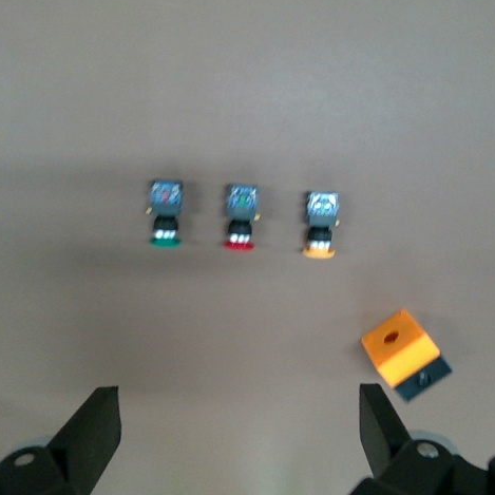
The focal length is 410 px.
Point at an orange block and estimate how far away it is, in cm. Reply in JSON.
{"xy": [398, 346], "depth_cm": 49.1}
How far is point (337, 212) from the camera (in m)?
0.484
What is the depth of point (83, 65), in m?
0.455
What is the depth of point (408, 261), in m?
0.531
